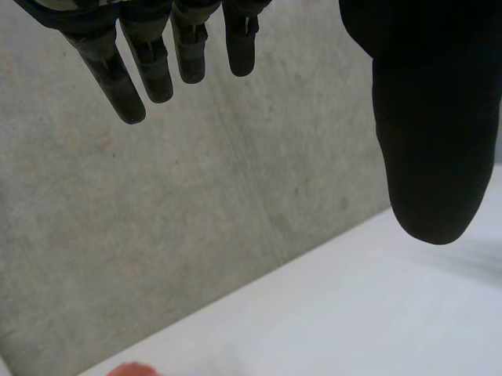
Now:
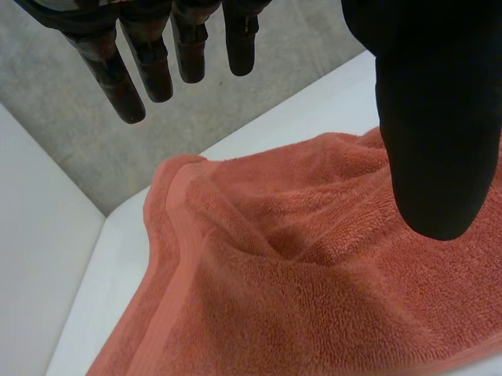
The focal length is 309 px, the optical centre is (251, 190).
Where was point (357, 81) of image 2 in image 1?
[309, 292]
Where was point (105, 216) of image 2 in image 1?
out of view
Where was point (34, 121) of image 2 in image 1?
out of view
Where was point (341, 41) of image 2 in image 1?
[301, 238]
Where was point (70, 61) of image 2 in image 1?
[44, 241]
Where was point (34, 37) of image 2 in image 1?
[17, 220]
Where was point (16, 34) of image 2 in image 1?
out of view
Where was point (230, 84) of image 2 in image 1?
[194, 270]
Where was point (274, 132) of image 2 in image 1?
[227, 338]
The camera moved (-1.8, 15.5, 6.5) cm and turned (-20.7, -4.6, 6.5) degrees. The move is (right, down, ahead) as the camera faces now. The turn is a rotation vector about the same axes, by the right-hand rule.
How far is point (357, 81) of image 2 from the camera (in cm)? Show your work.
Match in image 1: (309, 292)
Lens distortion: small
Without the rotation = (309, 292) rotated by (20.7, 4.6, -6.5) degrees = (337, 170)
Disparity in y = 170 - 81 = 89 px
Pixels from centre = 170 - 190 = -20 px
Depth = (focal length * move down - pixels from centre * move ahead) / disparity = (309 * 15.5 - (-20) * 6.5) / 89 = (4789.5 - (-130)) / 89 = 4919.5 / 89 = 55.3 cm
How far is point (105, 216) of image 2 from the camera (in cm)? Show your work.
Match in image 1: out of view, so can't triangulate
Depth by eye ~ 66.1 cm
